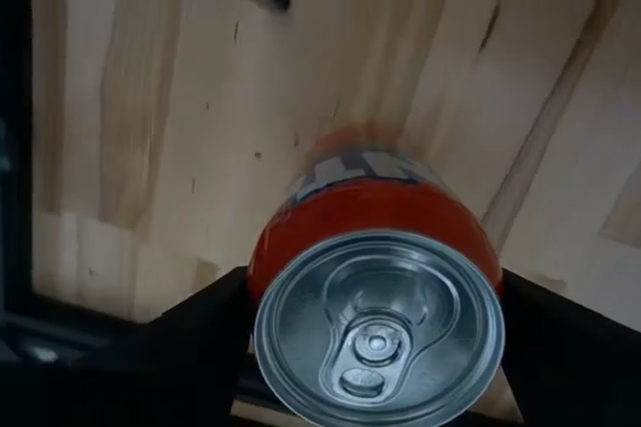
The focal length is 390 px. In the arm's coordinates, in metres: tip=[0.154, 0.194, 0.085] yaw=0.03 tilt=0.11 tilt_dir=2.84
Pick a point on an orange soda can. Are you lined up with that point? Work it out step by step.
Orange soda can: pixel (377, 261)
Where the gripper would land: (370, 288)
Gap right in the image ≈ 0.001 m
Gap up in the image ≈ 0.016 m
Image right, in the arm's axes = (cos(yaw), sin(yaw)) = (cos(0.03), sin(0.03)) = (1.000, 0.030)
Image up, in the arm's axes = (-sin(yaw), cos(yaw)) = (-0.030, 1.000)
Move = gap right × image right + gap up × image up = 0.001 × (1.000, 0.030) + 0.016 × (-0.030, 1.000) = (0.001, 0.016) m
New position = tip + move = (0.154, 0.194) + (0.001, 0.016) = (0.155, 0.210) m
Distance to move = √(0.001² + 0.016²) = 0.016 m
Lined up (within 0.02 m)? 0.016 < 0.02, so yes
